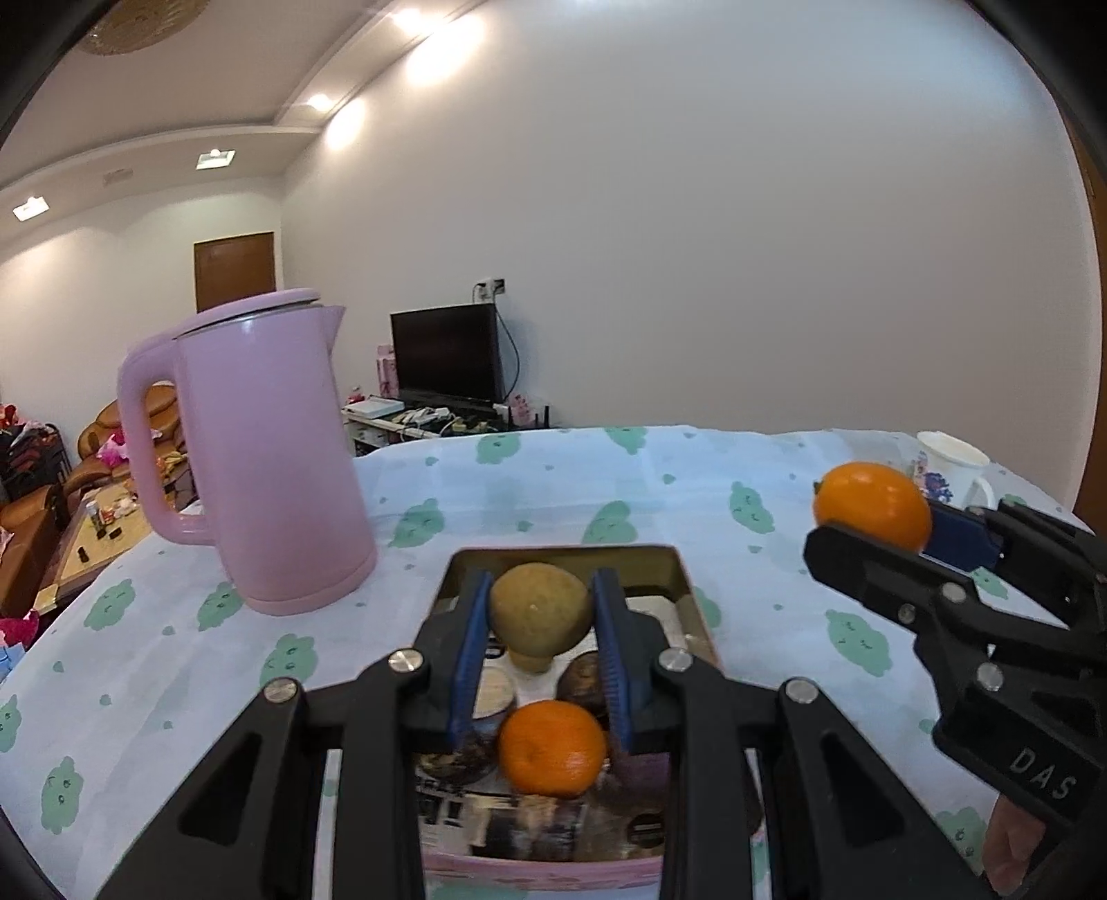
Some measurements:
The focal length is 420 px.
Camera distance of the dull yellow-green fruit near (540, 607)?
approx. 4.0 inches
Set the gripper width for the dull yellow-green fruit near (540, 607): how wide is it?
approx. 1.0 inches
